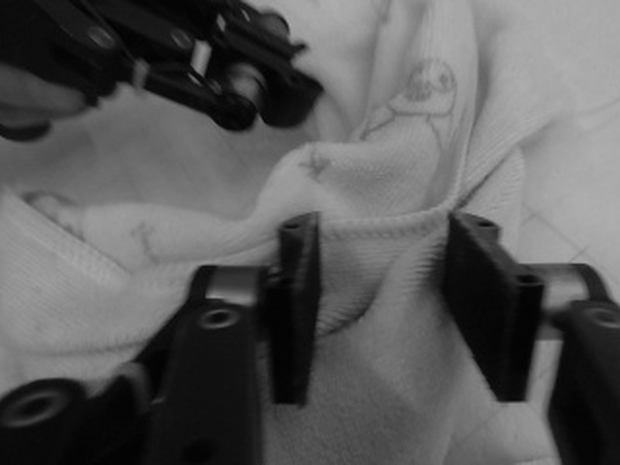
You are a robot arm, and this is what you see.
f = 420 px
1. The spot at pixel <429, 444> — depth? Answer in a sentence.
The depth of the spot at pixel <429, 444> is 89 millimetres.
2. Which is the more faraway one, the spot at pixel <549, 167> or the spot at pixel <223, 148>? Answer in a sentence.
Ranking the spot at pixel <549, 167> and the spot at pixel <223, 148> by depth, the farther comes out as the spot at pixel <223, 148>.
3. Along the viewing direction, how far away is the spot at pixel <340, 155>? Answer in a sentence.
The photo places the spot at pixel <340, 155> at a depth of 107 millimetres.
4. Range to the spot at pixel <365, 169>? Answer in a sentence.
Seen from the camera, the spot at pixel <365, 169> lies at a depth of 107 millimetres.
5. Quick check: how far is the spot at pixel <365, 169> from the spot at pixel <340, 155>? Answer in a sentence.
In the real scene, the spot at pixel <365, 169> and the spot at pixel <340, 155> are separated by 7 millimetres, point to point.
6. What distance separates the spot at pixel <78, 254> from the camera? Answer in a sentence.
Seen from the camera, the spot at pixel <78, 254> lies at a depth of 109 millimetres.
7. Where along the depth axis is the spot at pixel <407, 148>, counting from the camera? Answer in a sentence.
Along the camera's viewing axis, the spot at pixel <407, 148> is 107 millimetres out.
